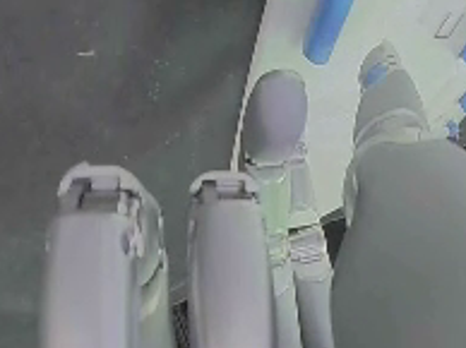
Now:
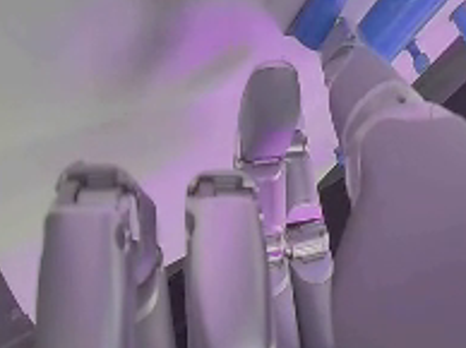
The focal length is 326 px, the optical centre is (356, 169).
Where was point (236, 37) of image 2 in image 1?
[402, 37]
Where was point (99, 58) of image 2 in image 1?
[334, 51]
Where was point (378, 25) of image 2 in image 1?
out of view
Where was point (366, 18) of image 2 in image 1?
out of view
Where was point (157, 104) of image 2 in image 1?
[352, 81]
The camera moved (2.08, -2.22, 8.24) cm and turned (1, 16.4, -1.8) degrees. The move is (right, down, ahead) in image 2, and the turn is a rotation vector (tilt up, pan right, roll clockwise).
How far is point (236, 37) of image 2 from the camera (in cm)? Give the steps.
Match in image 1: (402, 37)
Lens distortion: too large to triangulate
Estimated depth ≈ 12.1 cm
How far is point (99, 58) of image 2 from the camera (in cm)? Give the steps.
Match in image 1: (334, 51)
Lens distortion: too large to triangulate
Estimated depth ≈ 8.0 cm
